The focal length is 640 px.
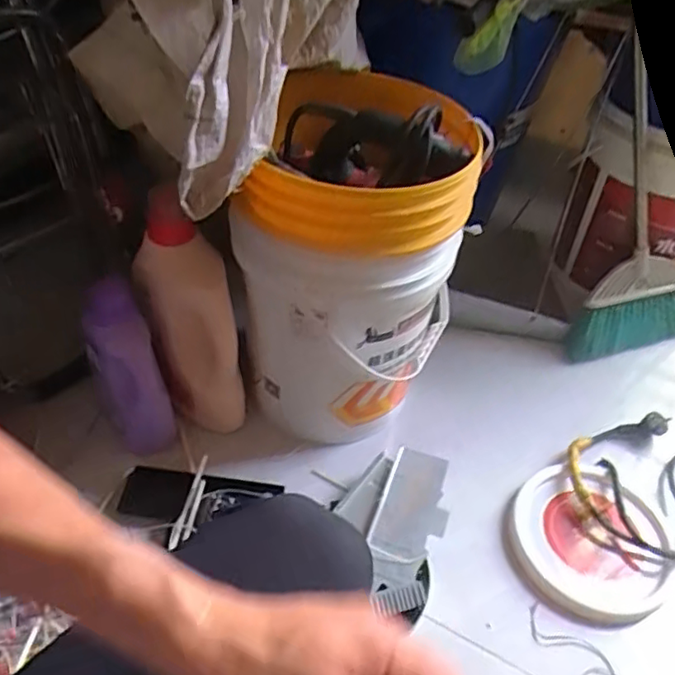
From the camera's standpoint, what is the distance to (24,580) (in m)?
0.296

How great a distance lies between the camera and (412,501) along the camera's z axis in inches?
34.82

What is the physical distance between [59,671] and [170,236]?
552 millimetres

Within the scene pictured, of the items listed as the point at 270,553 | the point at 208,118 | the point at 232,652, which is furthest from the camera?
the point at 208,118

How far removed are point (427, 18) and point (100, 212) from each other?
22.43 inches

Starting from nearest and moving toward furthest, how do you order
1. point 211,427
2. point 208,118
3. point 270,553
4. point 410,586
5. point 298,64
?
point 270,553 → point 208,118 → point 298,64 → point 410,586 → point 211,427

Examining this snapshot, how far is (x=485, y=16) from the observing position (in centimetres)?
84.8

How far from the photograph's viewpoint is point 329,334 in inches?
31.59

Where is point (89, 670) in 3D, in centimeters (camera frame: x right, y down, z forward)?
(-14.4, 19.4, 37.1)

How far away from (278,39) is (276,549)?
18.76 inches

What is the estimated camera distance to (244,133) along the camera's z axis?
0.613 m

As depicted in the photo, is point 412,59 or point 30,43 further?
point 412,59

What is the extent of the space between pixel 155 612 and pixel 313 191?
1.524ft

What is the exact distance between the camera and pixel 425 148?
0.725 metres

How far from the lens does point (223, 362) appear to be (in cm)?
90.6

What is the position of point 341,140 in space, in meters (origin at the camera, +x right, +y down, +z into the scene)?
(0.005, -0.244, 0.789)

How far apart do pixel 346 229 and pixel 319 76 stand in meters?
0.223

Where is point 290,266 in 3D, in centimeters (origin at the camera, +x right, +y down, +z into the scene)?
(-5.5, -8.4, 75.3)

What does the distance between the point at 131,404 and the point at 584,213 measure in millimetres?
848

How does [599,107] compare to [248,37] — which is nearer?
[248,37]

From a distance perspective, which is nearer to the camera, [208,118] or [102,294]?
[208,118]

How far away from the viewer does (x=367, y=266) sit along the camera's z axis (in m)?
0.720

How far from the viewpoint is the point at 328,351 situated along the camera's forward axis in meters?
0.833
